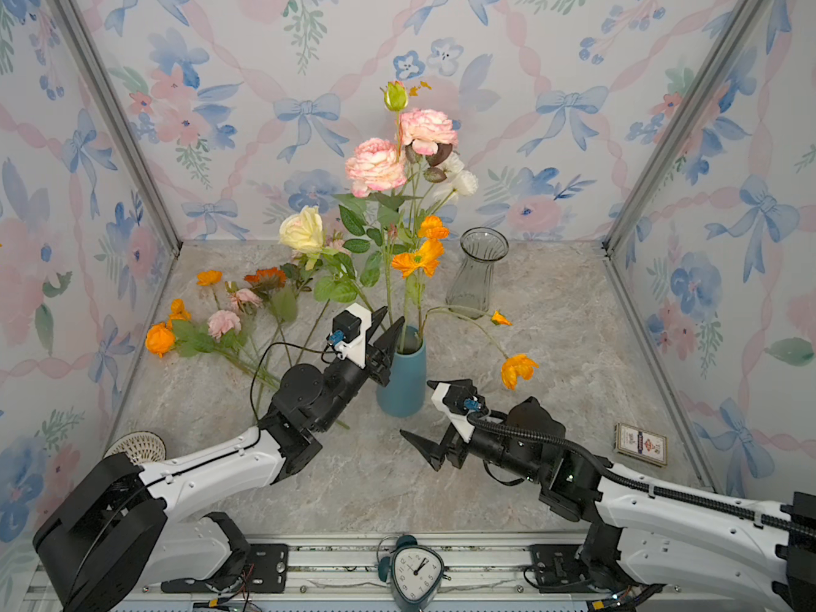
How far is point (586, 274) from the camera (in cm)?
117.4
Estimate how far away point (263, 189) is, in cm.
113.6
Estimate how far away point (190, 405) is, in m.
0.94
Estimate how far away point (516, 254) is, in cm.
121.8
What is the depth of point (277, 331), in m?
1.04
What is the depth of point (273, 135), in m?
1.02
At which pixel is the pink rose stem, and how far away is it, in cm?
(218, 323), 99.6 cm
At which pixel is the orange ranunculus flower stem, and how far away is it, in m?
(178, 332), 1.010 m
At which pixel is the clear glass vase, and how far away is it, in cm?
(469, 293), 111.4 cm
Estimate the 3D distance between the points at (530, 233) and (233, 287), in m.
0.80
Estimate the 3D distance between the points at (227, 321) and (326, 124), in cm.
48.4
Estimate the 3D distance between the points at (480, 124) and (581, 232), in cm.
46.0
